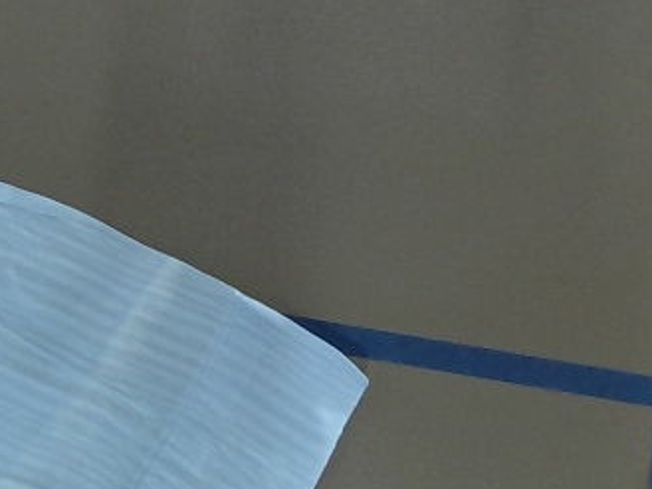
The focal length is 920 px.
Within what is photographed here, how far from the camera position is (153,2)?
0.303m

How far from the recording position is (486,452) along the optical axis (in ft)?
1.010

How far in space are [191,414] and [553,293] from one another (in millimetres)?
126

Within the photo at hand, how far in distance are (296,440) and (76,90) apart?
0.138 m

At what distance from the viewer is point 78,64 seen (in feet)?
0.995

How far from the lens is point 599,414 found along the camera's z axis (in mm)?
308

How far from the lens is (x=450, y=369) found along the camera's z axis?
0.307 m

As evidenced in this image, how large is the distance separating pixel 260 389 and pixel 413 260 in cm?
6.6

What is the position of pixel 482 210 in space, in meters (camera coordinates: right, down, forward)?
(0.052, -0.011, 0.307)

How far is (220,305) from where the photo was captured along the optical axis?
30.2cm

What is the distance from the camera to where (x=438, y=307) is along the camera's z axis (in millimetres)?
307

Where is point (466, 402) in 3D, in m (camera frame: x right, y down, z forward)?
(0.046, 0.052, 0.308)

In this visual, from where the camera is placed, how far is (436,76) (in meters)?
0.306

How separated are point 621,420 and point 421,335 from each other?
71 mm

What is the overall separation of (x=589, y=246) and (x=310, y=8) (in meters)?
0.122

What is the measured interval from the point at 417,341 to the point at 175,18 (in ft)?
0.442

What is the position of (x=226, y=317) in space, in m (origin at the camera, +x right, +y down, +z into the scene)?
(-0.033, 0.024, 0.302)

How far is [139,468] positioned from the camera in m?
0.300
